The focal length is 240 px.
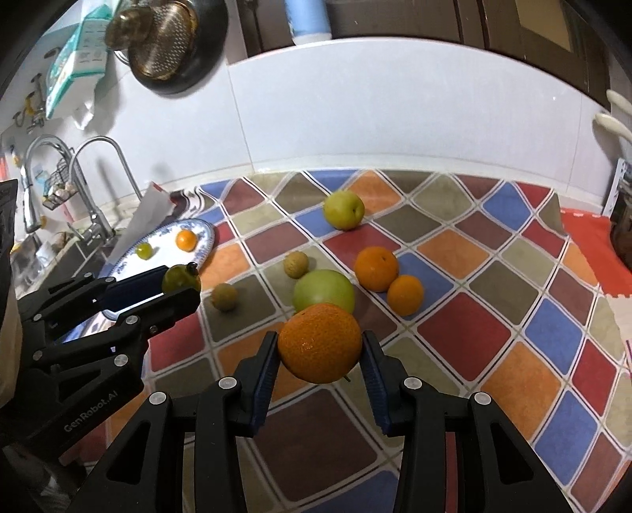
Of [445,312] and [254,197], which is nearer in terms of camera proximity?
[445,312]

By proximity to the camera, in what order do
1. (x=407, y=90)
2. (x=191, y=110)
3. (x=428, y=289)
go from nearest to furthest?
1. (x=428, y=289)
2. (x=407, y=90)
3. (x=191, y=110)

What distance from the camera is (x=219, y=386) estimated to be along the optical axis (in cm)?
7.3

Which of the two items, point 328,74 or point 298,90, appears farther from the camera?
point 298,90

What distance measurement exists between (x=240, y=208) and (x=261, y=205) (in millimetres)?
38

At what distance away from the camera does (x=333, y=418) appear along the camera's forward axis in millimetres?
145

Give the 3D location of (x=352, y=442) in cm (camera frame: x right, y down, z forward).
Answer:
(2.2, 11.2, 13.1)

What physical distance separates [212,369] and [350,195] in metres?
0.233

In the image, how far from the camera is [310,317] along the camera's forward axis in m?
0.104

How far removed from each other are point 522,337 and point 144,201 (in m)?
0.593

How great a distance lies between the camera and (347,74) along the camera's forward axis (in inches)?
9.81

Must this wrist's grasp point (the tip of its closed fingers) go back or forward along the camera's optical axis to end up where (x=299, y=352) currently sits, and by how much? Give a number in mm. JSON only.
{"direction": "back", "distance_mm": 32}

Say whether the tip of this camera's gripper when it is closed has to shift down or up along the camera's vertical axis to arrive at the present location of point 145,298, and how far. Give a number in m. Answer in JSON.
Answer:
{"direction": "up", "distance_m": 0.019}

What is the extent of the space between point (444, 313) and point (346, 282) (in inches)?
3.68

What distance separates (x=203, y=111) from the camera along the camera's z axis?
1.040 ft

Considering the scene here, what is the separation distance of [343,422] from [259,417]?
9.8 cm

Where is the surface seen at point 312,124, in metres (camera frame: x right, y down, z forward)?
(-0.011, -0.220, 0.315)

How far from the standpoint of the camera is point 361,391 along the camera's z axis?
15.7 centimetres

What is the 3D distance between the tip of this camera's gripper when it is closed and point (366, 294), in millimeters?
101

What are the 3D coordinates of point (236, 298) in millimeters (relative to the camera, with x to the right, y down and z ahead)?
(-81, 25, 227)

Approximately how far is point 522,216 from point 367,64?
310mm

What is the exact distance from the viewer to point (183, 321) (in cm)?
22.5

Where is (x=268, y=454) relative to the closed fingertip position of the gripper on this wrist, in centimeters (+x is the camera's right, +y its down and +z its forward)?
(-3.6, 8.8, 0.0)

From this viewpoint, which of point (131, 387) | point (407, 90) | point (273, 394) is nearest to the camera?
point (131, 387)

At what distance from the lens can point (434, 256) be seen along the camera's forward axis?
24.3 cm

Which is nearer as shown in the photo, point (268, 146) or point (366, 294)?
point (366, 294)

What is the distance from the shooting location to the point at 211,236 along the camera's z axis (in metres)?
0.313
